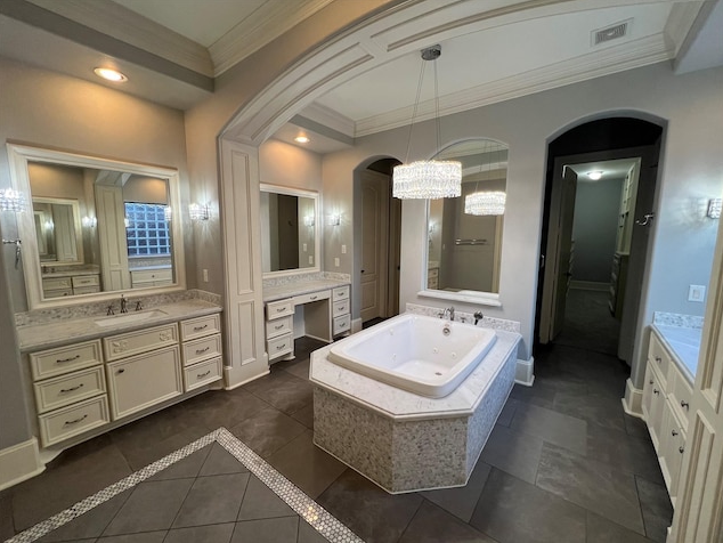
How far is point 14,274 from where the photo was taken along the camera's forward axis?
2070mm

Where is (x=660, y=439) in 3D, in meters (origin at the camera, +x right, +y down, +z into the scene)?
(1.96, 1.10, 1.91)

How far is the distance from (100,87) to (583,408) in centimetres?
489

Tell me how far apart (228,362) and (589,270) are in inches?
347

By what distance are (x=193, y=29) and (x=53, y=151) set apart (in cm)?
141

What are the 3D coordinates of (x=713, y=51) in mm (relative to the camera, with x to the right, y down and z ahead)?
(2246, -1402, 1865)

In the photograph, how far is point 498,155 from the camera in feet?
10.0

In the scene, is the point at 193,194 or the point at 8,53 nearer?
the point at 8,53

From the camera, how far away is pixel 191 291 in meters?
3.02

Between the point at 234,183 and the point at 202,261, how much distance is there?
87 cm

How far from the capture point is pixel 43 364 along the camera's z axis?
1882mm

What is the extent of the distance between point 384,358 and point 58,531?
89.0 inches

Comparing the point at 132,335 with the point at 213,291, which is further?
the point at 213,291

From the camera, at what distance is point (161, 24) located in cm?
209

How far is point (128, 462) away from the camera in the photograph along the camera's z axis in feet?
6.32

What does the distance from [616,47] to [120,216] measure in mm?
4299

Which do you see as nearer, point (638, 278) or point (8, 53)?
point (8, 53)

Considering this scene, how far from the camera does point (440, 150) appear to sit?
322cm

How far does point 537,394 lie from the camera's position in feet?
9.02

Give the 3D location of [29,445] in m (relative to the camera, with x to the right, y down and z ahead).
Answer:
(-2.09, 1.09, 1.81)

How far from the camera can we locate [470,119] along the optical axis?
2.99 m

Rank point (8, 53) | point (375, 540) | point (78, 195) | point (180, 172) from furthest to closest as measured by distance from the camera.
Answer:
point (180, 172) > point (78, 195) > point (8, 53) > point (375, 540)

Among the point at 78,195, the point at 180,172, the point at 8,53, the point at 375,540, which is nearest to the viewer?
the point at 375,540
